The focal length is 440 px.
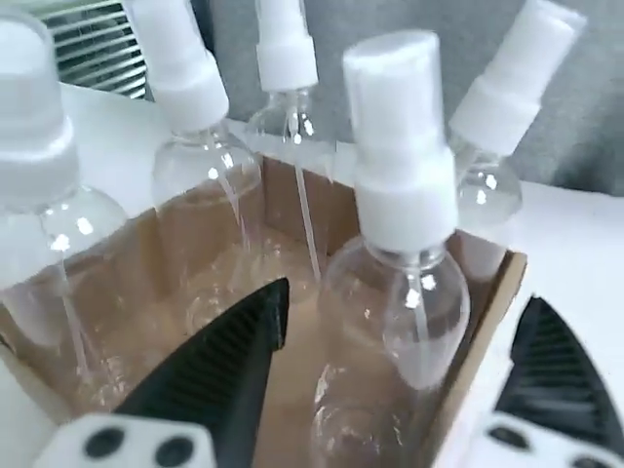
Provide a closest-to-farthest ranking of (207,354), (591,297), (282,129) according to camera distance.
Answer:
(207,354), (282,129), (591,297)

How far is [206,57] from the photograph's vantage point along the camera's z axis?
0.454 feet

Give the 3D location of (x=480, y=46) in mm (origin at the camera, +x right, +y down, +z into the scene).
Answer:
(103, -123, 288)

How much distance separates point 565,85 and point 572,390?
0.859ft

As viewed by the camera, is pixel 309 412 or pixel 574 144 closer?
pixel 309 412

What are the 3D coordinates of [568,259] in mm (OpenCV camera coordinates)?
(167, 17, 300)

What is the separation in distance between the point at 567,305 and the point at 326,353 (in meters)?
0.154

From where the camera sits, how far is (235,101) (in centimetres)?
40.0

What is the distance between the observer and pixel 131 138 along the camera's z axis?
375mm

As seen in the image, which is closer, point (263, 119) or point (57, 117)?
point (57, 117)

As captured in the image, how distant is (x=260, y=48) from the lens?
6.66 inches

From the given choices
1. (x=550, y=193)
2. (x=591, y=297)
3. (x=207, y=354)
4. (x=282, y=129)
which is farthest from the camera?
(x=550, y=193)

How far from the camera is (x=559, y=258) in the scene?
0.983ft

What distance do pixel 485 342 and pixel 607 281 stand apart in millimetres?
174

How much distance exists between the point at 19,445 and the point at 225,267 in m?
0.118

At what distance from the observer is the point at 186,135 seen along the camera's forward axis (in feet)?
0.485

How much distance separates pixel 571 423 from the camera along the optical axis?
7.6 cm

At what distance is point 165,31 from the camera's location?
4.88 inches

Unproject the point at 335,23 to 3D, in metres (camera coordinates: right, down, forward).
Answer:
(0.010, -0.150, 0.315)

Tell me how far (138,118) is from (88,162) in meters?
0.087

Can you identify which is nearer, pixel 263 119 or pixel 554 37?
pixel 554 37

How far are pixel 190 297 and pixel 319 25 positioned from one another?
0.714 ft

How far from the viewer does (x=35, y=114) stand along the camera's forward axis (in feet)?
0.323
